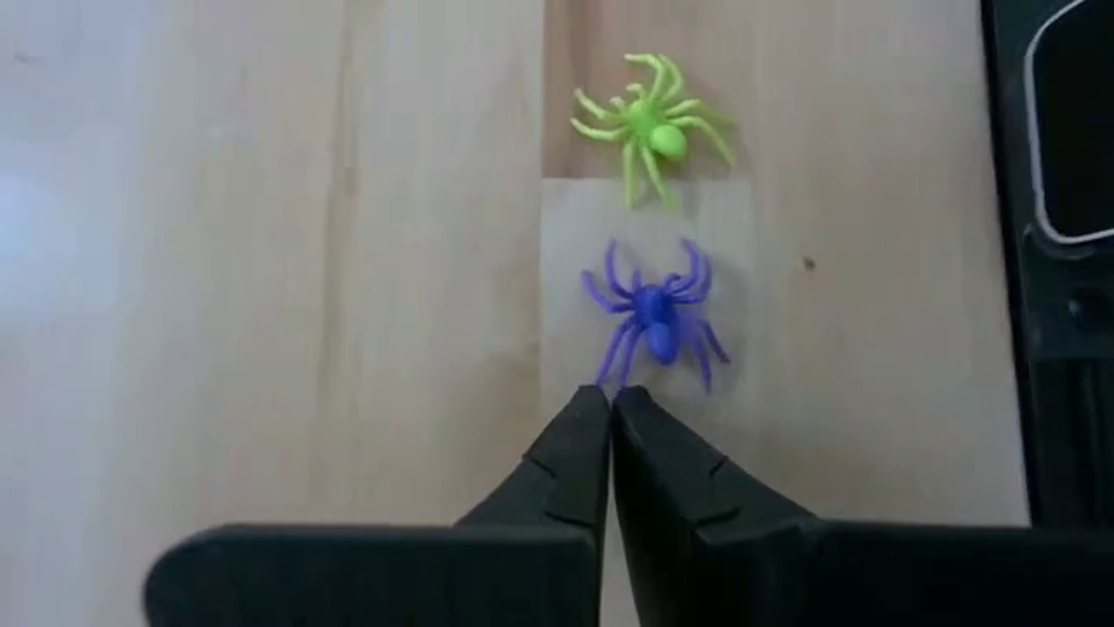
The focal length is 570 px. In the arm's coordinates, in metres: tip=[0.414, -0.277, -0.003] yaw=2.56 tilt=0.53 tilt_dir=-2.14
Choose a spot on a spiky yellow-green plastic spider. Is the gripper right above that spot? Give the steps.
Spiky yellow-green plastic spider: pixel (648, 122)
Going straight down, the gripper lands at: (612, 416)
Gap right in the image ≈ 0.009 m
Gap up in the image ≈ 0.061 m
Image right, in the arm's axes = (cos(yaw), sin(yaw)) = (cos(2.56), sin(2.56)) = (-0.836, 0.549)
Image up, in the arm's axes = (-sin(yaw), cos(yaw)) = (-0.549, -0.836)
Move = gap right × image right + gap up × image up = 0.009 × (-0.836, 0.549) + 0.061 × (-0.549, -0.836) = (-0.041, -0.046) m
New position = tip + move = (0.414, -0.277) + (-0.041, -0.046) = (0.373, -0.323) m
Length of the move = √((-0.041)² + (-0.046)²) = 0.062 m
Lined up (within 0.02 m)? 0.062 ≥ 0.02, so no
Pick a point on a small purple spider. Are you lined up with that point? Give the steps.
Small purple spider: pixel (671, 324)
Going straight down, the gripper lands at: (612, 416)
Gap right in the image ≈ 0.012 m
Gap up in the image ≈ 0.019 m
Image right, in the arm's axes = (cos(yaw), sin(yaw)) = (cos(2.56), sin(2.56)) = (-0.836, 0.549)
Image up, in the arm's axes = (-sin(yaw), cos(yaw)) = (-0.549, -0.836)
Move = gap right × image right + gap up × image up = 0.012 × (-0.836, 0.549) + 0.019 × (-0.549, -0.836) = (-0.020, -0.009) m
New position = tip + move = (0.414, -0.277) + (-0.020, -0.009) = (0.394, -0.286) m
Length of the move = √((-0.020)² + (-0.009)²) = 0.022 m
Lined up (within 0.02 m)? 0.022 ≥ 0.02, so no
